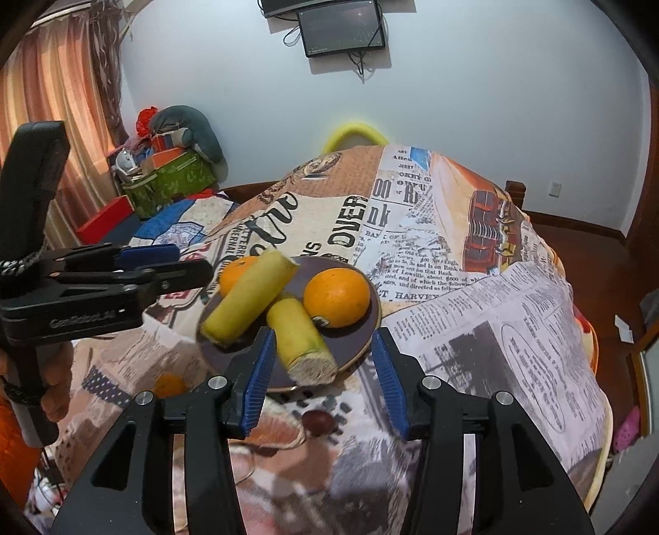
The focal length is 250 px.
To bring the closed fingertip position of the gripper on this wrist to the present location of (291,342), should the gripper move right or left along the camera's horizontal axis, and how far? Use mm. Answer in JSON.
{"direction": "left", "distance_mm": 24}

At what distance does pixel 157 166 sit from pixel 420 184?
1444 millimetres

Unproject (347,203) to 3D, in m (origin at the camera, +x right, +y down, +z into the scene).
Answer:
(0.044, -0.118, 0.425)

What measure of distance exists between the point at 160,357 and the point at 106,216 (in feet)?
3.169

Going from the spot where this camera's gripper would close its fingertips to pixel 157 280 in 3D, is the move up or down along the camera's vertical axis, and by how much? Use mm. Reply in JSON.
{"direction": "up", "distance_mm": 32}

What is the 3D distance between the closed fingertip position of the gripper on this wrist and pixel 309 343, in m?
0.051

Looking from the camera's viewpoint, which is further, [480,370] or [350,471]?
[480,370]

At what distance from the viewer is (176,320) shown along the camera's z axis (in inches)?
10.85

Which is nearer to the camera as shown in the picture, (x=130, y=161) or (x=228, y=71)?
(x=228, y=71)

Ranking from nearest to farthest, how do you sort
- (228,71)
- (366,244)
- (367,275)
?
1. (367,275)
2. (366,244)
3. (228,71)

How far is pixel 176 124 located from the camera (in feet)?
4.002

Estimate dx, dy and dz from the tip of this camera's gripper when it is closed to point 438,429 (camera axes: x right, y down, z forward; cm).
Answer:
(3.1, 0.6, -7.4)

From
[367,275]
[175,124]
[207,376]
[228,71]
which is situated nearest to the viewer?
[207,376]

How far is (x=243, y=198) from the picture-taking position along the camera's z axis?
94.3cm

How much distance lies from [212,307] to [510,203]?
552 mm

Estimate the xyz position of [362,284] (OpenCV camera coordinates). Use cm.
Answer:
(3.7, 1.1, 23.1)

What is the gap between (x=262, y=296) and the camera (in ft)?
0.737

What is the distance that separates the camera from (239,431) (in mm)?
61

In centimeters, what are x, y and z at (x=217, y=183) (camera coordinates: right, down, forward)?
(-76.7, -65.9, 168.3)

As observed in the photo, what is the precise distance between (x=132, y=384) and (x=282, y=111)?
1466 mm

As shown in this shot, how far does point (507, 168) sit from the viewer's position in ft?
3.513

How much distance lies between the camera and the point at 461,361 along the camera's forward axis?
0.190m

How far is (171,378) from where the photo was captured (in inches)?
7.80

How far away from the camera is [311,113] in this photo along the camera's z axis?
1.205 metres

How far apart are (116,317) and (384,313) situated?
0.732 ft

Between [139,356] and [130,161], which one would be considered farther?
[130,161]

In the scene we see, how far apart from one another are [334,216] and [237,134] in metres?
1.370
